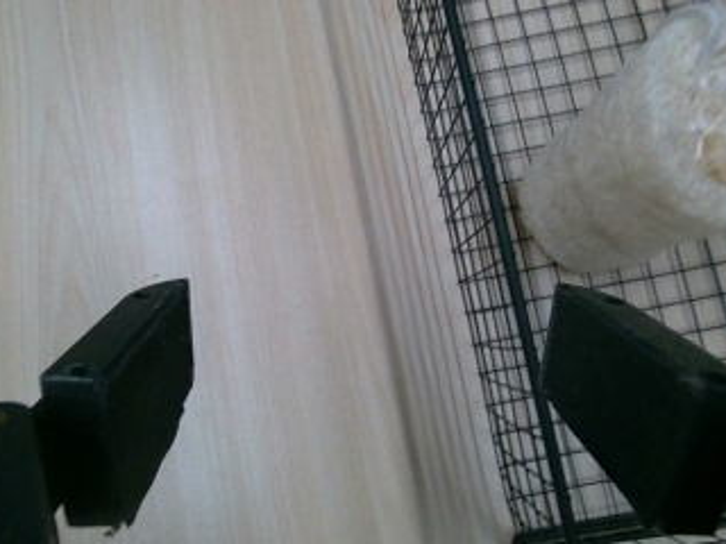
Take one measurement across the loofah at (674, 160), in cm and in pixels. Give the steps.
Physical span ≈ 5.7 cm
Endpoints: (637, 48), (699, 236)
Span in pixels = √((699 − 637)² + (236 − 48)²) = 198 px
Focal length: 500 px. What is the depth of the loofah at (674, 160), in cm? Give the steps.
Depth = focal length × physical span ÷ span in pixels = 500 × 5.7 ÷ 198 = 14.4 cm
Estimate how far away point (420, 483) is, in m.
0.208
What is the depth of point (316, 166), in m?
0.226
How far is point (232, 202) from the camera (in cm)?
22.7
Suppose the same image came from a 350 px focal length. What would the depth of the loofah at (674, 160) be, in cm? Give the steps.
Depth = focal length × physical span ÷ span in pixels = 350 × 5.7 ÷ 198 = 10.1 cm
